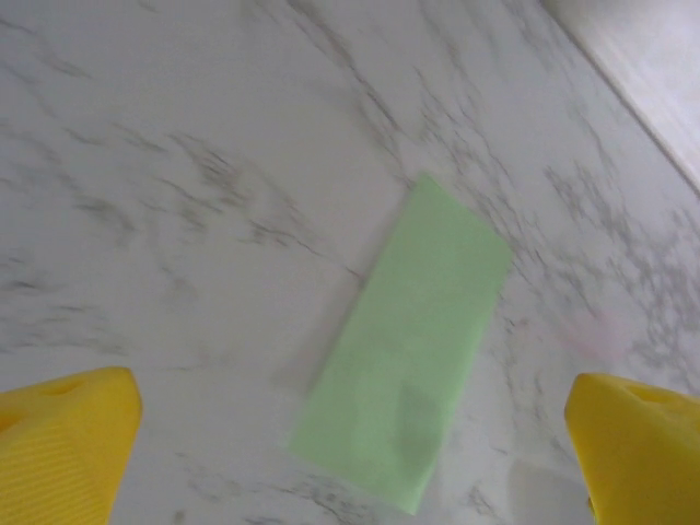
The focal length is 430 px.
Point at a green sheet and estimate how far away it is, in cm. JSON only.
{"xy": [380, 407], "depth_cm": 25.3}
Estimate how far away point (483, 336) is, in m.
0.31
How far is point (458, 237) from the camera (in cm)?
30.9
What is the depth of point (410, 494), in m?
0.26
